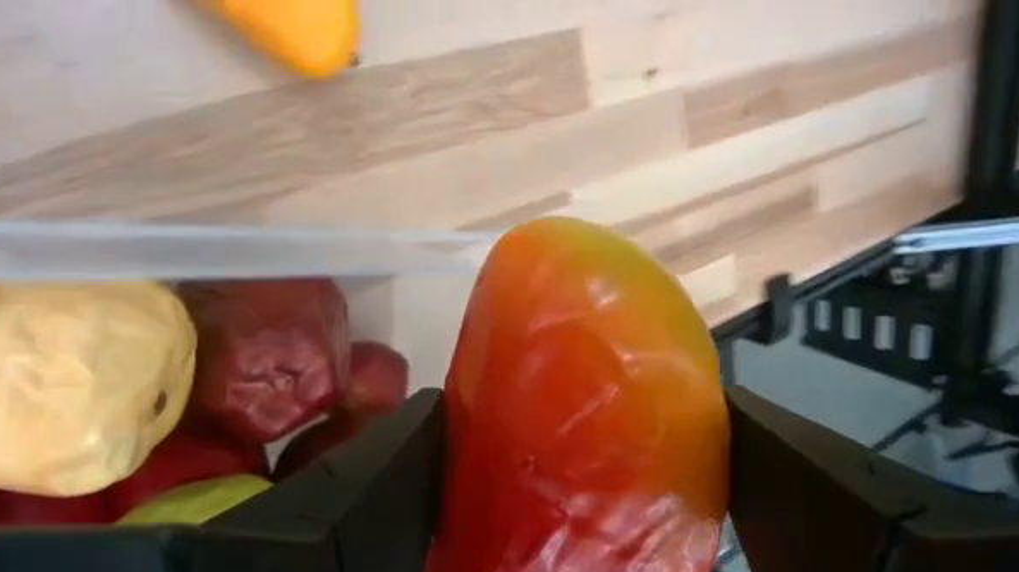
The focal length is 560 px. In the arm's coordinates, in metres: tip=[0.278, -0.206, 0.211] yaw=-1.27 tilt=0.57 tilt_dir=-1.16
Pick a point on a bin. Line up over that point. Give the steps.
Bin: pixel (237, 251)
Where the gripper would land: (583, 412)
Offset right in the picture ≈ -0.039 m
Offset up in the picture ≈ 0.003 m
Picture right, in the arm's axes = (cos(yaw), sin(yaw)) = (cos(-1.27), sin(-1.27)) = (0.296, -0.955)
Picture up, in the arm's axes = (-sin(yaw), cos(yaw)) = (0.955, 0.296)
Move = offset right · picture right + offset up · picture up = -0.039 · (0.296, -0.955) + 0.003 · (0.955, 0.296) = (-0.009, 0.038) m
Goal = tip + move = (0.278, -0.206) + (-0.009, 0.038) = (0.269, -0.168) m
Length of the move = √((-0.009)² + 0.038²) = 0.039 m
Already lined up (within 0.02 m)? 0.039 ≥ 0.02, so no
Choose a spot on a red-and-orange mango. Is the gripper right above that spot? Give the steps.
Red-and-orange mango: pixel (579, 421)
Where the gripper would land: (583, 412)
Offset right in the picture ≈ -0.012 m
Offset up in the picture ≈ 0.008 m
Picture right, in the arm's axes = (cos(yaw), sin(yaw)) = (cos(-1.27), sin(-1.27)) = (0.296, -0.955)
Picture up, in the arm's axes = (-sin(yaw), cos(yaw)) = (0.955, 0.296)
Move = offset right · picture right + offset up · picture up = -0.012 · (0.296, -0.955) + 0.008 · (0.955, 0.296) = (0.004, 0.014) m
Goal = tip + move = (0.278, -0.206) + (0.004, 0.014) = (0.282, -0.192) m
Length of the move = √(0.004² + 0.014²) = 0.015 m
Lined up (within 0.02 m)? 0.015 < 0.02, so yes
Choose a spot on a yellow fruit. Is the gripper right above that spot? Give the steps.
Yellow fruit: pixel (73, 382)
Where the gripper would land: (583, 412)
Offset right in the picture ≈ -0.093 m
Offset up in the picture ≈ -0.009 m, ignoring height (the point only appears above the landing spot because of the viewpoint)
Picture right, in the arm's axes = (cos(yaw), sin(yaw)) = (cos(-1.27), sin(-1.27)) = (0.296, -0.955)
Picture up, in the arm's axes = (-sin(yaw), cos(yaw)) = (0.955, 0.296)
Move = offset right · picture right + offset up · picture up = -0.093 · (0.296, -0.955) + (-0.009) · (0.955, 0.296) = (-0.036, 0.086) m
Goal = tip + move = (0.278, -0.206) + (-0.036, 0.086) = (0.242, -0.120) m
Length of the move = √((-0.036)² + 0.086²) = 0.093 m
Lined up (within 0.02 m)? 0.093 ≥ 0.02, so no
